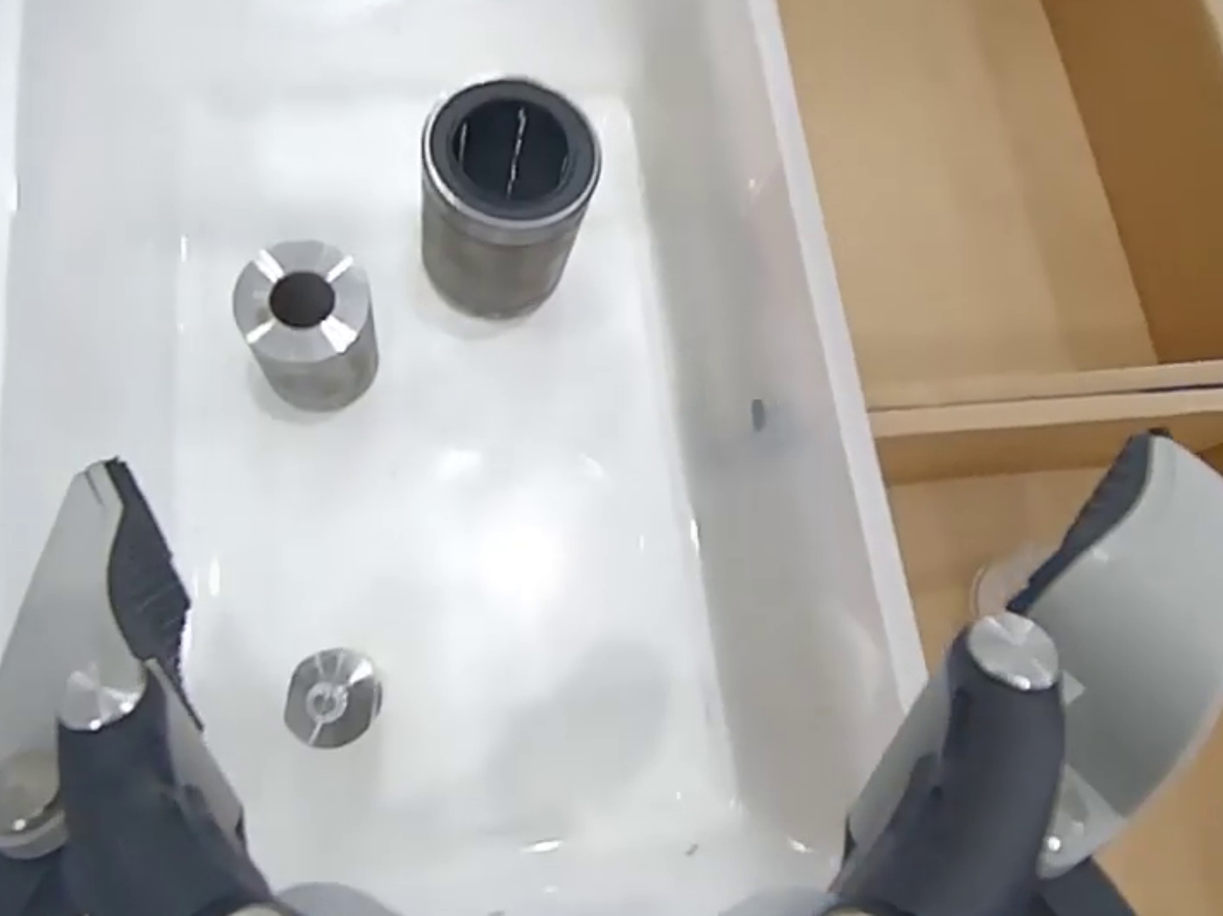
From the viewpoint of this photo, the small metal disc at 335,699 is 21 cm away.
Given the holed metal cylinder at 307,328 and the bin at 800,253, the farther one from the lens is the holed metal cylinder.
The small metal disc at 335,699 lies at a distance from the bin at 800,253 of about 17 cm.
